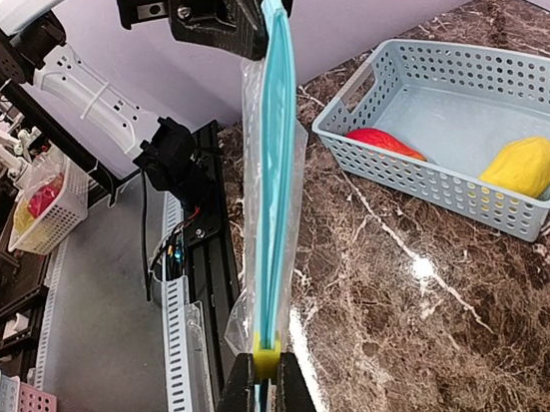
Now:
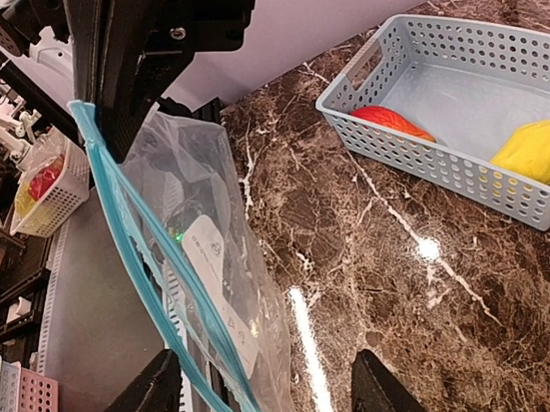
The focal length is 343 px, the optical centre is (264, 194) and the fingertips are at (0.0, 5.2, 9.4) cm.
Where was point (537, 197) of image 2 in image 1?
[523, 209]
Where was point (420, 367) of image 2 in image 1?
[416, 375]
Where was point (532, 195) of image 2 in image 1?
[518, 207]
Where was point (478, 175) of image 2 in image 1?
[467, 191]
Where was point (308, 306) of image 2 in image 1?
[306, 320]
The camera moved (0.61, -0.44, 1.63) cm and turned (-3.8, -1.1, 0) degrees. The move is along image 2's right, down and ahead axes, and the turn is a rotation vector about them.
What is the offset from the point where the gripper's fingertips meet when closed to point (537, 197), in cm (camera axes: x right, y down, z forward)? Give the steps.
Match in image 1: (523, 209)
Lens distortion: too large to triangulate
Estimated depth ≈ 21.9 cm
Right of the camera ≈ 22.3 cm
Down from the camera ≈ 0.2 cm
Offset = (right, down, depth) − fingertips = (22.3, 0.2, 21.9) − (0.0, 5.2, 9.4) = (22.3, -5.0, 12.5) cm
Between the fingers? no
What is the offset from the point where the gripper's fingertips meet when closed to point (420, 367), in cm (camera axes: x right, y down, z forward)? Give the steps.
Match in image 1: (416, 375)
Lens distortion: too large to triangulate
Estimated depth ≈ 25.4 cm
Right of the camera ≈ 13.7 cm
Down from the camera ≈ 15.3 cm
Offset = (right, down, depth) − fingertips = (13.7, 15.3, 25.4) − (0.0, 5.2, 9.4) = (13.7, 10.1, 16.0) cm
Between the fingers? no
